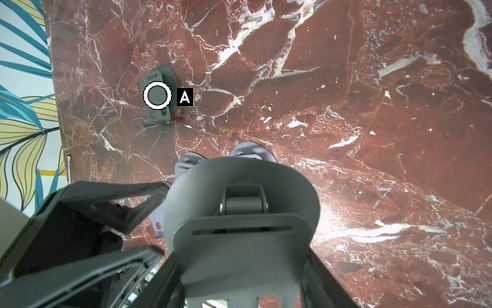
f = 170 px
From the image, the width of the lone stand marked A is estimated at 0.070 m.
